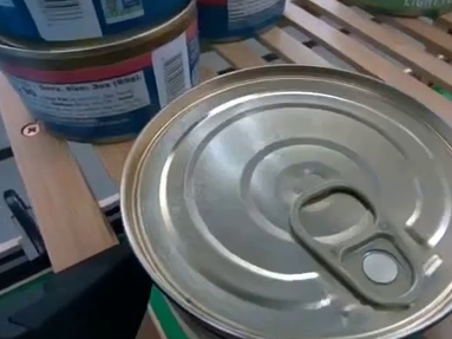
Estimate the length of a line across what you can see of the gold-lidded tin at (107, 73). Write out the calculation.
Real size ≈ 7.2 cm
Opposite edges: (8, 78), (198, 69)
Apparent size = √((198 − 8)² + (78 − 69)²) = 190 px
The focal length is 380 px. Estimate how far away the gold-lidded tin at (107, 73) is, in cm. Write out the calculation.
Distance from the camera = focal length × real size ÷ apparent size = 380 × 7.2 ÷ 190 = 14.4 cm
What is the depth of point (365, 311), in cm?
7.0
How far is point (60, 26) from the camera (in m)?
0.12
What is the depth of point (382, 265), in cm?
7.5
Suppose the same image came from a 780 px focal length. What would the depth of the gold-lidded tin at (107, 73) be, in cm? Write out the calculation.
Distance from the camera = focal length × real size ÷ apparent size = 780 × 7.2 ÷ 190 = 29.6 cm
